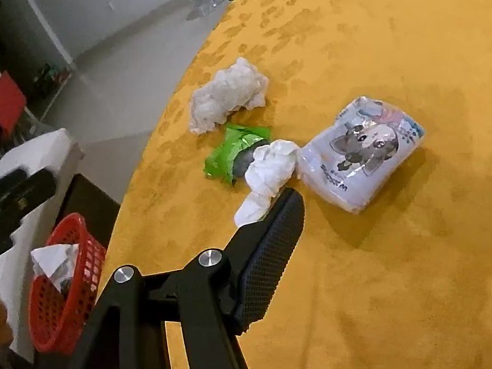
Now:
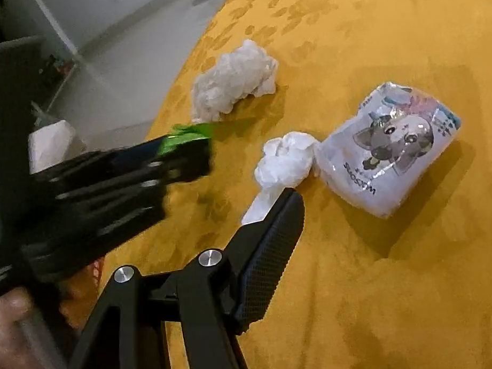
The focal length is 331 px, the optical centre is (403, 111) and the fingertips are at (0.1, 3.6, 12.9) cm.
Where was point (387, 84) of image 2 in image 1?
[361, 98]
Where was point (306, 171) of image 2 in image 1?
[289, 173]
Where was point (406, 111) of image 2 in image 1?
[377, 121]
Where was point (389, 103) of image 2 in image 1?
[363, 115]
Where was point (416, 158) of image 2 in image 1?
[383, 161]
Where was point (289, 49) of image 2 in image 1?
[278, 67]
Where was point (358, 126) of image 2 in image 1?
[335, 134]
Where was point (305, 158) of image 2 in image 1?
[288, 162]
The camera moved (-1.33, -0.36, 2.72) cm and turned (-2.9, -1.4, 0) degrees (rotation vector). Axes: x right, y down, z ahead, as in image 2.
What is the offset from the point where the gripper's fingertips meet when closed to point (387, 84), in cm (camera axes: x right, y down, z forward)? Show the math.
Same point in image 1: (361, 98)
Lens distortion: small
With the camera's turn undone = (361, 98) rotated by (2.9, 1.4, 0) degrees = (369, 81)
Shift in x = 369 - 387 = -18 px
Pixels from centre = 369 - 403 = -34 px
Depth = (focal length * move right - pixels from centre * move ahead) / shift = (331 * (-1.33) - (-34) * 2.72) / (-18) = (-440.23 - (-92.48)) / (-18) = -347.75 / (-18) = 19.3 cm
Right of the camera = (x - centre x) * depth / focal length = (387 - 403) * 19.3 / 331 = -0.9 cm
Down from the camera = (y - centre y) * depth / focal length = (84 - 111) * 19.3 / 331 = -1.6 cm
From the fingertips = (right, down, depth) - fingertips = (-0.9, -1.6, 19.3) - (0.1, 3.6, 12.9) = (-1.0, -5.2, 6.4) cm
Is that point where the fingertips would close? no
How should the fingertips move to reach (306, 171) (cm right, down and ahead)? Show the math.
Same point in image 1: (289, 173)
Lens distortion: too large to triangulate
Depth ~ 18.5 cm
Right of the camera ~ -5.6 cm
Down from the camera ~ 3.5 cm
From the fingertips = (right, down, depth) - fingertips = (-5.6, 3.5, 18.5) - (0.1, 3.6, 12.9) = (-5.7, -0.1, 5.6) cm
Is that point where the fingertips would close? no
